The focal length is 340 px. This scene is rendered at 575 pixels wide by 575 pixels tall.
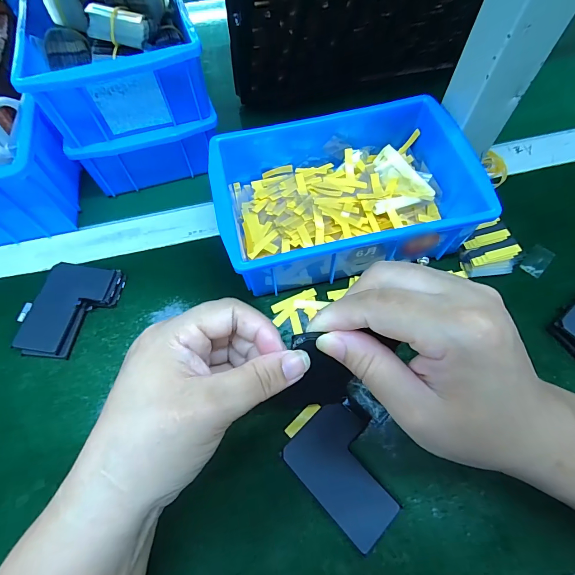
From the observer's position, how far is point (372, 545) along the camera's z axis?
202 millimetres

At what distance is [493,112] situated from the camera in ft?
0.881

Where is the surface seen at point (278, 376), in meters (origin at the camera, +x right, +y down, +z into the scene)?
(-0.004, 0.043, 0.163)

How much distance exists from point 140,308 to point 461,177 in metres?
0.282

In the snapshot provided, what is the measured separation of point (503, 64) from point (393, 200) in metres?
0.113

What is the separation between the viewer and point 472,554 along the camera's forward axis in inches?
8.03

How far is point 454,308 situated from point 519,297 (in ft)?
0.656

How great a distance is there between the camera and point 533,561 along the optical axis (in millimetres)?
203

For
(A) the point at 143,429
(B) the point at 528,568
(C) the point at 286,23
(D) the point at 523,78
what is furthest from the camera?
(C) the point at 286,23

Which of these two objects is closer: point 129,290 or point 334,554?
point 334,554

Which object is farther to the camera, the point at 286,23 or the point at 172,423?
the point at 286,23

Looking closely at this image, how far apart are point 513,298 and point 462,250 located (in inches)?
2.28

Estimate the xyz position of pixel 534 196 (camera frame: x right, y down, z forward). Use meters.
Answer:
(0.252, -0.092, 0.346)

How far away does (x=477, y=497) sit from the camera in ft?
0.720

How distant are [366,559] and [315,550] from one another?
3.1cm

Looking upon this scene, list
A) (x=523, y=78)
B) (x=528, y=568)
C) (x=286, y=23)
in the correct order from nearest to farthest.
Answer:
(x=528, y=568), (x=523, y=78), (x=286, y=23)

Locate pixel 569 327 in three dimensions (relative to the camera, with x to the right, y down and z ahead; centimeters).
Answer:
(20.9, 3.0, 25.2)

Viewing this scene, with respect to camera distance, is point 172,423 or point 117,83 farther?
point 117,83

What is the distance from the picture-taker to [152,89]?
267 mm

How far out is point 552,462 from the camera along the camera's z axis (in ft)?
0.455

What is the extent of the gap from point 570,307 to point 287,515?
0.260 m

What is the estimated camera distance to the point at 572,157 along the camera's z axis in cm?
35.4

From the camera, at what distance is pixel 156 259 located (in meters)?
0.306
